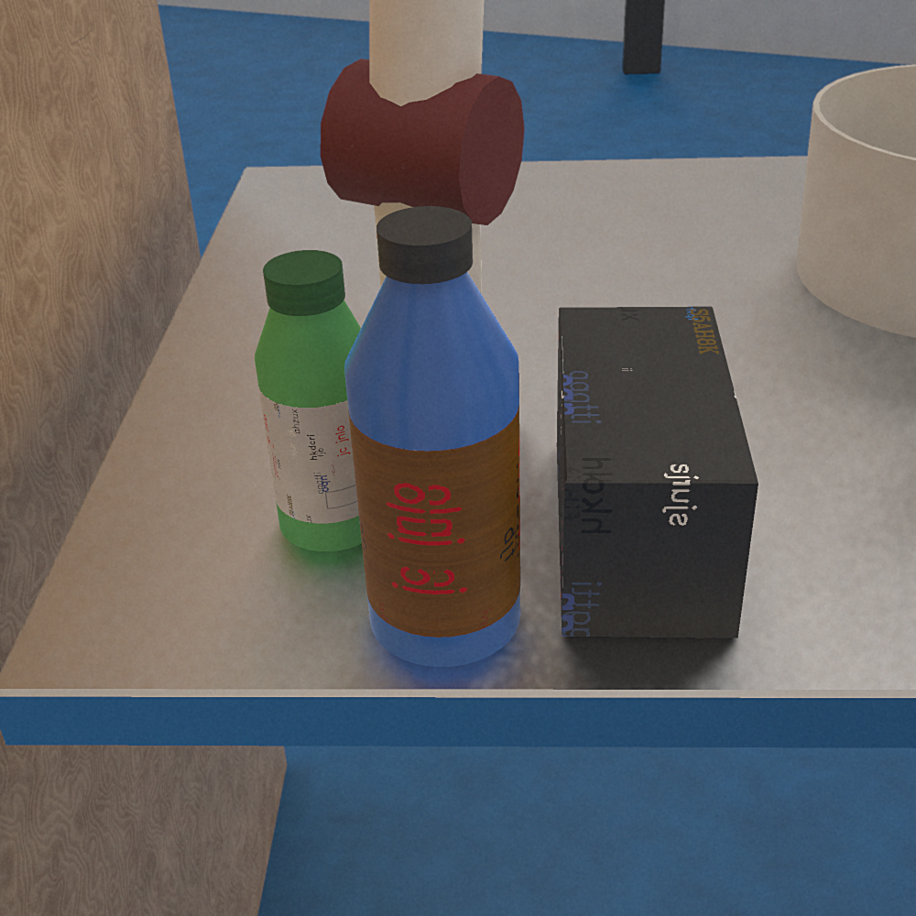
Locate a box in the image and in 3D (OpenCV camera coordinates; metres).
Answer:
(650, 475), at (0.067, 0.006, 0.416)

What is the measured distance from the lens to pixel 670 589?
440 mm

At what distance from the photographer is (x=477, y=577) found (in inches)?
16.75

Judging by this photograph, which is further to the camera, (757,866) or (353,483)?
(757,866)

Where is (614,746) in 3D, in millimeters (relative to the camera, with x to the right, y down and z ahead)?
(58, 107, 448)

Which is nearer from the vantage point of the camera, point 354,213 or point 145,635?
point 145,635

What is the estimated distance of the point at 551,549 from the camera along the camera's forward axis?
50.0 centimetres

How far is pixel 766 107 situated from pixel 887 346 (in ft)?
7.95

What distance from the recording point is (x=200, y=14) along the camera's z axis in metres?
3.75

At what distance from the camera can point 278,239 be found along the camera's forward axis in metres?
0.77

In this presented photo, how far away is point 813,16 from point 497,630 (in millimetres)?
3074

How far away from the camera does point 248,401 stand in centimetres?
60.5

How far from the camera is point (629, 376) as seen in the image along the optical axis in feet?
1.54

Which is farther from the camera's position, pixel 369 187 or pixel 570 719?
pixel 369 187

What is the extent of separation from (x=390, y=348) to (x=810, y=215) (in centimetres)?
37.1

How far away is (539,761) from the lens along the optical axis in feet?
4.09

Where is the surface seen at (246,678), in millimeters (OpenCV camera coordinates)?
(-78, 81, 445)

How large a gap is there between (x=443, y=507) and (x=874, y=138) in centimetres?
46.1
